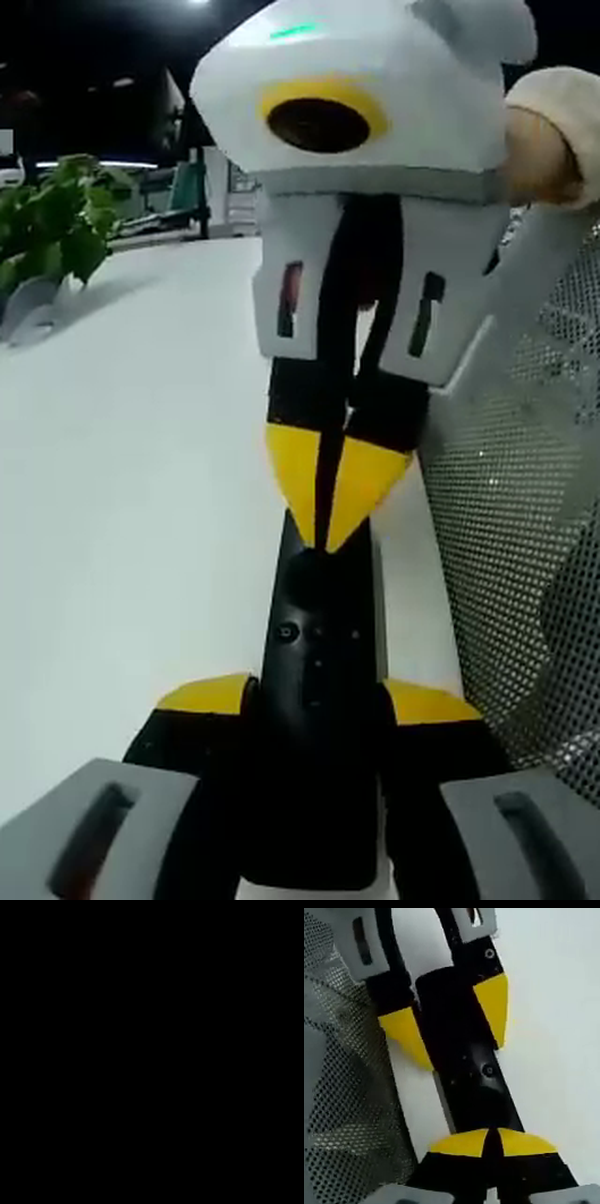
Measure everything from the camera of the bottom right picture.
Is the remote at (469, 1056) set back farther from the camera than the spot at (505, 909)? no
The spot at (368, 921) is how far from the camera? roughly 10.3 cm
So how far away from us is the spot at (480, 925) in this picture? roughly 10.9 cm
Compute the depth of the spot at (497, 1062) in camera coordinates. roughly 14.2 cm
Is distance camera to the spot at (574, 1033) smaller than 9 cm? no
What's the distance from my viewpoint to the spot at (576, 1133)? roughly 13.0 cm
